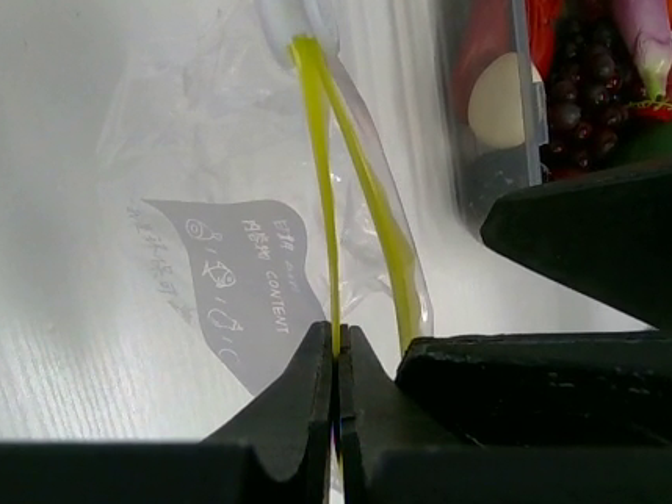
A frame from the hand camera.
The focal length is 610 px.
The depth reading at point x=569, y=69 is four hundred forty-one millimetres.
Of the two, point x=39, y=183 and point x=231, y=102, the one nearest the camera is point x=39, y=183.
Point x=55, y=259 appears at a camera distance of two hundred seventy-two millimetres.
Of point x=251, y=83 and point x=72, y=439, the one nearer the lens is point x=72, y=439.
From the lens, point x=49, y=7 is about two hundred sixty-nine millimetres away.
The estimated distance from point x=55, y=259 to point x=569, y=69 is three hundred sixty-six millimetres.
